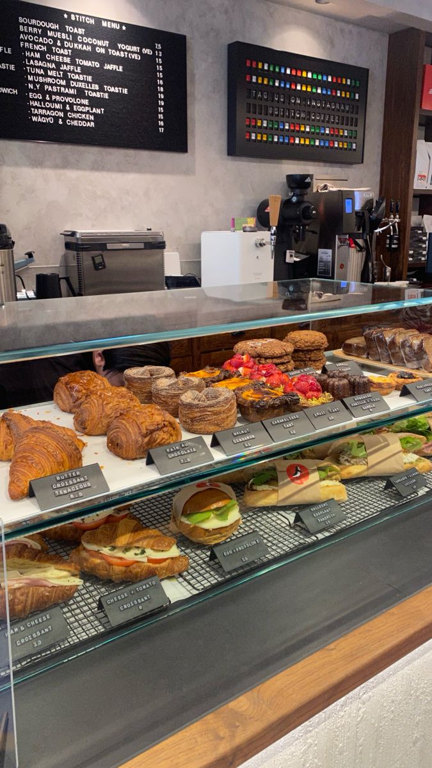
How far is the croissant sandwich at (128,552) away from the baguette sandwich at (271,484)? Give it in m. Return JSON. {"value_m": 0.331}
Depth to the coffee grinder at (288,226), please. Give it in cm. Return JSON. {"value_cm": 339.5}
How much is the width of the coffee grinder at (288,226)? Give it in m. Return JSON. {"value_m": 0.208}
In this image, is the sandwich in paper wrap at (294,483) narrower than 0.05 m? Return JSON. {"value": false}
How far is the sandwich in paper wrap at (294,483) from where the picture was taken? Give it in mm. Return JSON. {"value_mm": 1503}
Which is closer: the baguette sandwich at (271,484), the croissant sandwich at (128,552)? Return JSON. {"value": "croissant sandwich"}
